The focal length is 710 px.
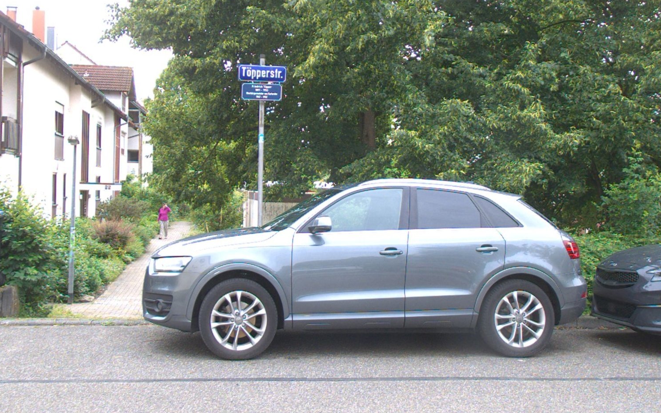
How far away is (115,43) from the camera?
12.1 metres

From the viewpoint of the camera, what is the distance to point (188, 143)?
1435 centimetres

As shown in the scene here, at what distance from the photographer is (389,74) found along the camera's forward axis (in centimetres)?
953

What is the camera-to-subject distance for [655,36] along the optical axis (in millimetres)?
11540

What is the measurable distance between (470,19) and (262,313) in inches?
293

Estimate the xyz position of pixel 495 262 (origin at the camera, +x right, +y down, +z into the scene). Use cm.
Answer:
(150, 48, 658)

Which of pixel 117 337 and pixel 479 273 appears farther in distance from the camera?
pixel 117 337

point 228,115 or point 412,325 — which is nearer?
point 412,325

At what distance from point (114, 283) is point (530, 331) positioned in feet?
49.7

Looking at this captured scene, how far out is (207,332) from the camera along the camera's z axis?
6170 mm

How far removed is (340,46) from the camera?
9.30m

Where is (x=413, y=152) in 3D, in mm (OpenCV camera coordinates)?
(1091, -683, 9412)

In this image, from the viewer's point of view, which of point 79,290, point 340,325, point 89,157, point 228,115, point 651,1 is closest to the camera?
point 340,325

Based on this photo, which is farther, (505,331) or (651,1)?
(651,1)

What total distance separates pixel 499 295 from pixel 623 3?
7858mm

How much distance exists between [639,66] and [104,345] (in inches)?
358

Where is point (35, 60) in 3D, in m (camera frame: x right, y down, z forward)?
(-10.36, -4.89, 24.56)

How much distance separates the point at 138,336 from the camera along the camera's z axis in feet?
24.1

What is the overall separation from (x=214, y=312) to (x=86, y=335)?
6.71 ft

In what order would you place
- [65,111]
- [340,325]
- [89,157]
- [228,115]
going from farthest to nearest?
[89,157]
[65,111]
[228,115]
[340,325]

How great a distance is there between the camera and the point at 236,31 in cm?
1045

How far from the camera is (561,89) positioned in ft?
39.0

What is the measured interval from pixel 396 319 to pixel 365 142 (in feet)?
22.4
